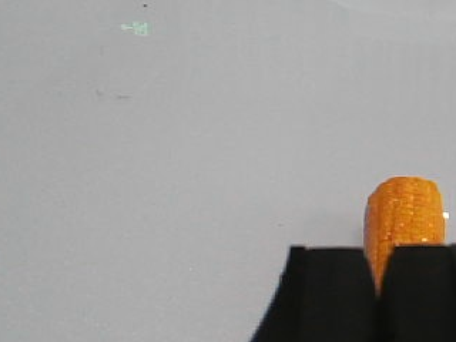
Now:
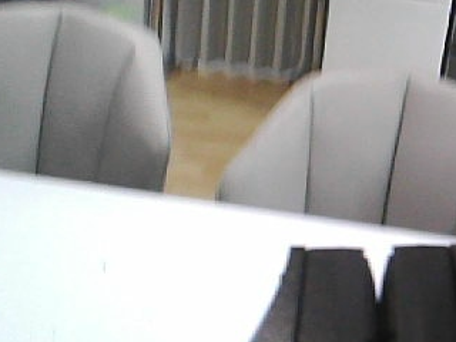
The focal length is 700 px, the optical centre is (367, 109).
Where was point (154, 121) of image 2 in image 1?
out of view
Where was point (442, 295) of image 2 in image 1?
on the gripper
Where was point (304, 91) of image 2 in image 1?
out of view
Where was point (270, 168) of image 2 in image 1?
out of view
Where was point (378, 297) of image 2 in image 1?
on the gripper
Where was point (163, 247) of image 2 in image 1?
out of view
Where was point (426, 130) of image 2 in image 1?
out of view
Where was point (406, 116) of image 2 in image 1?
out of view
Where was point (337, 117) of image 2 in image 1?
out of view
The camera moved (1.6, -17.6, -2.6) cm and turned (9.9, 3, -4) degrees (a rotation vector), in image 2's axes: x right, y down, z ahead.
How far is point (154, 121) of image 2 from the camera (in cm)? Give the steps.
In image 1: out of view, so can't triangulate
Depth by eye: about 115.0 cm
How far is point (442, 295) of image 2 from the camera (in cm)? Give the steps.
In image 1: it moves with the camera, so can't triangulate
Depth by eye: about 9.9 cm
